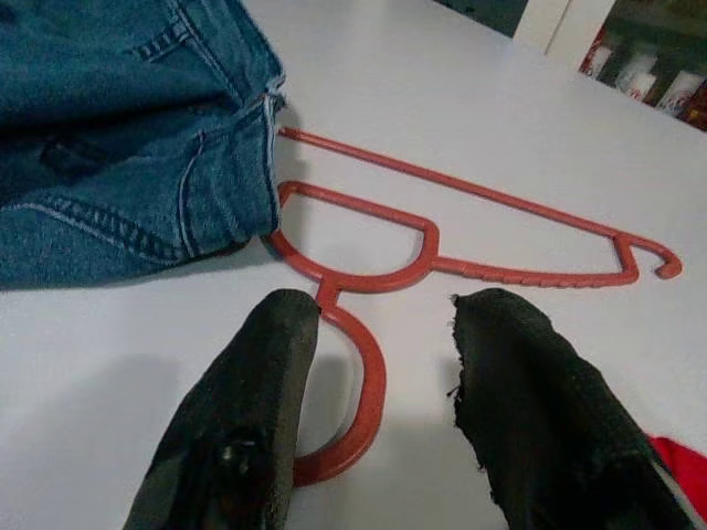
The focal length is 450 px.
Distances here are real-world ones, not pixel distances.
What is the Euclidean distance between the spot at (283, 394) and the spot at (322, 298)? Round it. Tell me briefly.
Answer: About 9 centimetres, straight-line.
What distance separates the spot at (380, 297) from the camera? Round it. Answer in a sentence.
Answer: Its depth is about 17 centimetres.
which one is more distant the spot at (283, 394) or the spot at (584, 303)
Answer in a sentence.
Answer: I'd go with the spot at (584, 303).
Is the spot at (73, 142) nearer to the point the photo was taken from than the spot at (129, 46)?
Answer: Yes.
Depth order question: does the spot at (322, 298) come after the spot at (471, 187) going away from the camera?
Answer: No.
